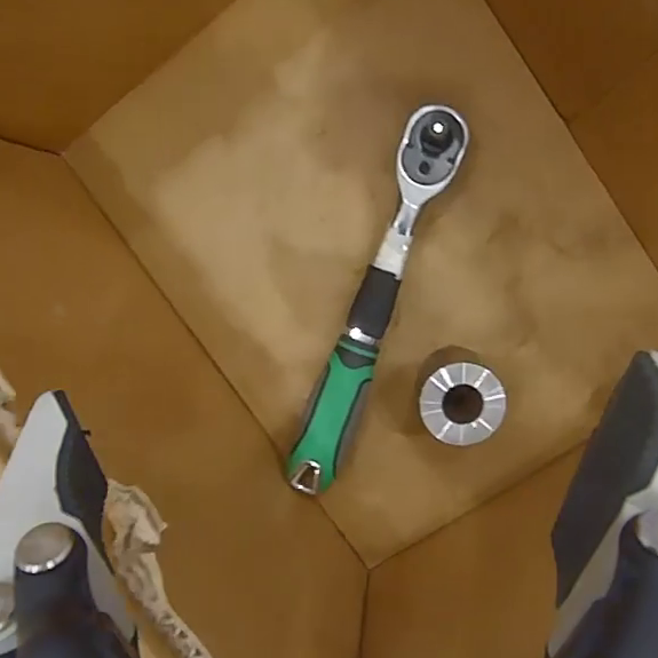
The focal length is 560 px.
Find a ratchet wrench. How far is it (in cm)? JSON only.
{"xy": [385, 307], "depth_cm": 27.8}
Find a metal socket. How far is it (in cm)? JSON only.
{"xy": [460, 407], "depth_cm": 27.3}
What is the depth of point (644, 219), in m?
0.250
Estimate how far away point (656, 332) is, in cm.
28.7
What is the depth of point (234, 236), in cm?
28.7
